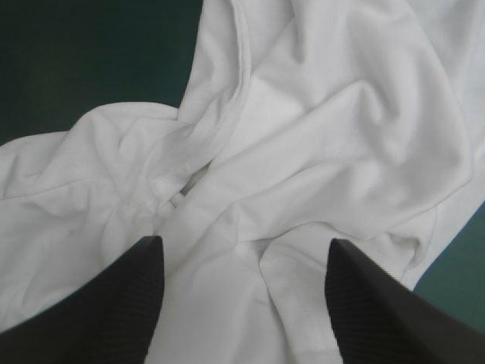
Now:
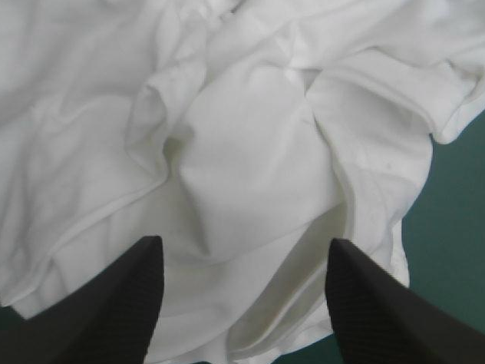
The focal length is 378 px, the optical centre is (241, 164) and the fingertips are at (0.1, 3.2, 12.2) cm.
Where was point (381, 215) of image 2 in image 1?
out of view
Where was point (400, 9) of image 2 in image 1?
[331, 184]
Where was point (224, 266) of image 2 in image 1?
out of view
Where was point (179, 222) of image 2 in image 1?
out of view
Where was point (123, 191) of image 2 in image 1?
out of view
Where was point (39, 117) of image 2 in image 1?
[4, 307]
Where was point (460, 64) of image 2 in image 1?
[398, 234]
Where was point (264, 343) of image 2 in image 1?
out of view
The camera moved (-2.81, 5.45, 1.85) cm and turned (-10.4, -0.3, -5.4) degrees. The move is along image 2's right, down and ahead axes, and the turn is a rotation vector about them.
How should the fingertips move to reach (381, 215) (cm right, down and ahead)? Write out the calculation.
Match in image 1: out of view, so can't triangulate
Depth by eye ≈ 17.9 cm
Right of the camera = (x - centre x) · depth / focal length = (381 - 241) · 17.9 / 378 = 6.6 cm
Down from the camera = (y - centre y) · depth / focal length = (215 - 164) · 17.9 / 378 = 2.4 cm
From the fingertips = (right, down, depth) - fingertips = (6.6, 2.4, 17.9) - (0.1, 3.2, 12.2) = (6.5, -0.8, 5.7) cm
Between the fingers? no
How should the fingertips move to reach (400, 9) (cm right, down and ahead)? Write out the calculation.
Match in image 1: (331, 184)
Lens distortion: small
Corrected for the turn = (331, 184) rotated by (10.4, 0.3, 5.4) degrees = (334, 124)
Shift in y = 124 - 9 = 115 px
Pixels from centre = 124 - 164 = -40 px
Depth = (focal length · move down - pixels from centre · move ahead) / shift = (378 · 5.45 - (-40) · 1.85) / 115 = (2060.1 - (-74)) / 115 = 2134.1 / 115 = 18.6 cm
Right of the camera = (x - centre x) · depth / focal length = (400 - 241) · 18.6 / 378 = 7.8 cm
Down from the camera = (y - centre y) · depth / focal length = (9 - 164) · 18.6 / 378 = -7.6 cm
From the fingertips = (right, down, depth) - fingertips = (7.8, -7.6, 18.6) - (0.1, 3.2, 12.2) = (7.7, -10.8, 6.4) cm
Between the fingers? no
